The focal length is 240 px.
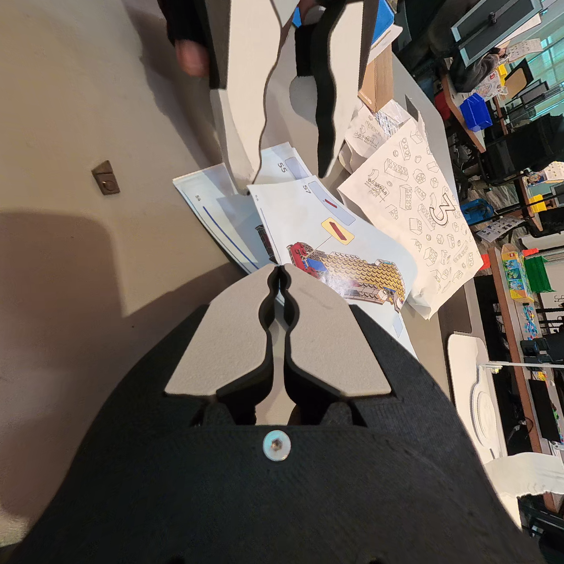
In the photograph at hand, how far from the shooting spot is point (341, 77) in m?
0.146

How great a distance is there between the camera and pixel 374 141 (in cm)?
28.1

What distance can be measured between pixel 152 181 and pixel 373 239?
17.1 cm

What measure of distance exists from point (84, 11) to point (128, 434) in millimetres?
228

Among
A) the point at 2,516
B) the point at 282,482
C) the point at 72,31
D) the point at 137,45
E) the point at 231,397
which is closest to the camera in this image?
the point at 282,482

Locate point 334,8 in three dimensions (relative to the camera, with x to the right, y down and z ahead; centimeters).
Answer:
(2.8, -14.8, 12.8)

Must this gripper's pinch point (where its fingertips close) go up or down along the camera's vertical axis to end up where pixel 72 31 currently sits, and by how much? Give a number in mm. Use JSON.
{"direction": "up", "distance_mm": 133}

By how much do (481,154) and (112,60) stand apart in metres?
4.375

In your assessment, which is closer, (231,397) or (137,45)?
(231,397)

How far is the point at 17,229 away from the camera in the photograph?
10.5cm

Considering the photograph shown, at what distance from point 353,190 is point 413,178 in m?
0.079

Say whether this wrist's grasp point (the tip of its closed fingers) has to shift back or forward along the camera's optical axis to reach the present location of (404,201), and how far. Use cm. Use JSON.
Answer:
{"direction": "forward", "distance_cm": 10.4}

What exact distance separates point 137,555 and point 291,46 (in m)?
0.379

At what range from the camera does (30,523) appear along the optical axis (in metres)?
0.090

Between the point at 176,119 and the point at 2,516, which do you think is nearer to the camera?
the point at 2,516

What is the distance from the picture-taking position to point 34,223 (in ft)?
0.356

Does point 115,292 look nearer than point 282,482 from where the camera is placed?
No

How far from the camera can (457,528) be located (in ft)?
0.130

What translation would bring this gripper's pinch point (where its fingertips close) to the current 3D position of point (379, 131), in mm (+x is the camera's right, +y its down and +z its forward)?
(132, -193, 173)

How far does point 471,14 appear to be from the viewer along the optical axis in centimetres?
127.4

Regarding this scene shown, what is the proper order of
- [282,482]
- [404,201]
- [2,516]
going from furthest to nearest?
1. [404,201]
2. [2,516]
3. [282,482]

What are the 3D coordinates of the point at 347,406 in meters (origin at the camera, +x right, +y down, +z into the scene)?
(0.017, 0.032, 0.060)

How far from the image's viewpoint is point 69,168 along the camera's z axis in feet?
0.395

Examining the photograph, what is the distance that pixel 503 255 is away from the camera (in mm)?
1356

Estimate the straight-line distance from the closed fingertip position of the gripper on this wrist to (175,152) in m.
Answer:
0.104

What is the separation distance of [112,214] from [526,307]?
2.109 metres

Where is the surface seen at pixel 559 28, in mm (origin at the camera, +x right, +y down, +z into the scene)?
(4839, -4413, 4127)
